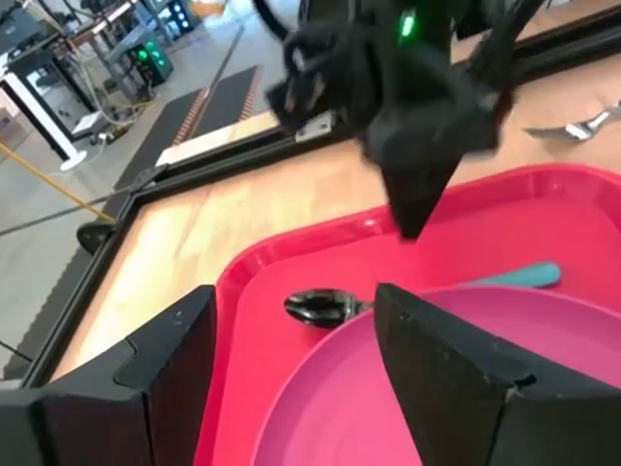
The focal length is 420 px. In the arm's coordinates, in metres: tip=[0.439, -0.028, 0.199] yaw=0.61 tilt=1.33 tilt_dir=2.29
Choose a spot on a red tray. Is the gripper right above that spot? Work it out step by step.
Red tray: at (567, 214)
Where the gripper would land: below the picture
Gap right in the picture ~ 0.175 m
Gap up in the picture ~ 0.200 m
Picture right, in the arm's axes = (cos(yaw), sin(yaw)) = (cos(0.61), sin(0.61)) = (0.820, 0.573)
Picture up, in the arm's axes = (-sin(yaw), cos(yaw)) = (-0.573, 0.820)
Move = gap right * picture right + gap up * picture up = 0.175 * (0.820, 0.573) + 0.200 * (-0.573, 0.820) = (0.029, 0.264) m
Target = tip + move = (0.439, -0.028) + (0.029, 0.264) = (0.468, 0.236) m
Length of the move = sqrt(0.029**2 + 0.264**2) = 0.266 m
Lined up (within 0.02 m)? 0.266 >= 0.02, so no
